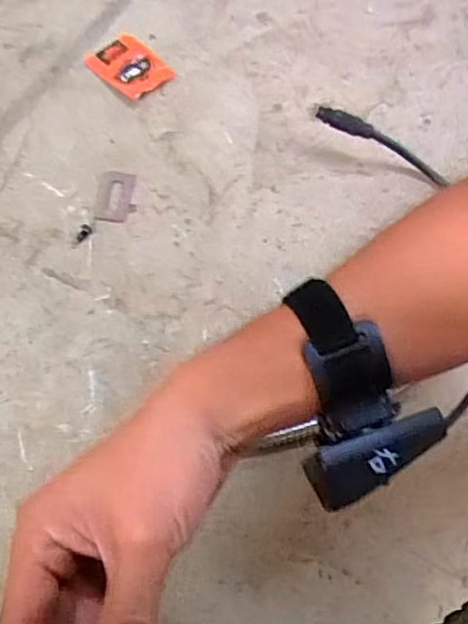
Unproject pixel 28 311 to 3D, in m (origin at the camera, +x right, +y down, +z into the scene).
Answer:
(-0.158, 0.000, 0.477)

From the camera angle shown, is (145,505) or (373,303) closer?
(145,505)

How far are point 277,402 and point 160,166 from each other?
1.018 ft

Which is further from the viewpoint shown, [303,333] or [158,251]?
[158,251]

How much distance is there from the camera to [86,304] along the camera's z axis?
479 millimetres

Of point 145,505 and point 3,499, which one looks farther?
point 3,499

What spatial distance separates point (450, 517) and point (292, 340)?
0.23 metres

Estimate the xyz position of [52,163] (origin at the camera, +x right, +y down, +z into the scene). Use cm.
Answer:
(-15.1, -12.4, 52.4)

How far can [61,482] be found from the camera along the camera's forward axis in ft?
0.82

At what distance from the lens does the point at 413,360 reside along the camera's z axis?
28.2 centimetres

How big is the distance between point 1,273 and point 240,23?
0.32m

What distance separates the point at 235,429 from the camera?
273 millimetres

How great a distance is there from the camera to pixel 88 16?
0.58m

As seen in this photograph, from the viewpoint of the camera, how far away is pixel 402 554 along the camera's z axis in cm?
40.3

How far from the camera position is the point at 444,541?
405mm

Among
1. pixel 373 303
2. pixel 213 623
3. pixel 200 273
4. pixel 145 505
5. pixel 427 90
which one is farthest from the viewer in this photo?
pixel 427 90

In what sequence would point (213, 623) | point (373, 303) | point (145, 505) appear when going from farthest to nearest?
point (213, 623)
point (373, 303)
point (145, 505)

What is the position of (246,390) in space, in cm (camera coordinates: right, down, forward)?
(0.6, 3.5, 26.9)

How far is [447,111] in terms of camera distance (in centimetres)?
54.3

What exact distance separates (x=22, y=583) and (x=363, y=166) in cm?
41.8

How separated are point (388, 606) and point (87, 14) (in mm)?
564

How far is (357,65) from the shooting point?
0.57 metres

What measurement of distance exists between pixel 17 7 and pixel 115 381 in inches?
14.75
